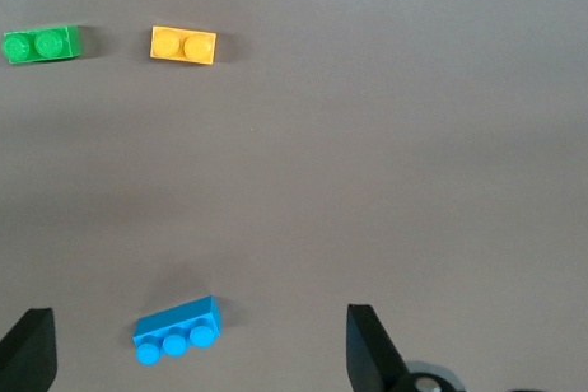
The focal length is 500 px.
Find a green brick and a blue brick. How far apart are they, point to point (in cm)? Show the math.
Green brick: pixel (43, 46), depth ~ 46.8 cm
Blue brick: pixel (177, 330), depth ~ 54.8 cm
Gap across the image ~ 32.5 cm
Depth gap = 54.8 - 46.8 = 8.0 cm
Total distance = sqrt(gap across the image**2 + depth gap**2) = sqrt(32.5**2 + 8.0**2) = 33.5 cm
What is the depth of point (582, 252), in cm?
58.9
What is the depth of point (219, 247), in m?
0.577
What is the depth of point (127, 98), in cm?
53.7
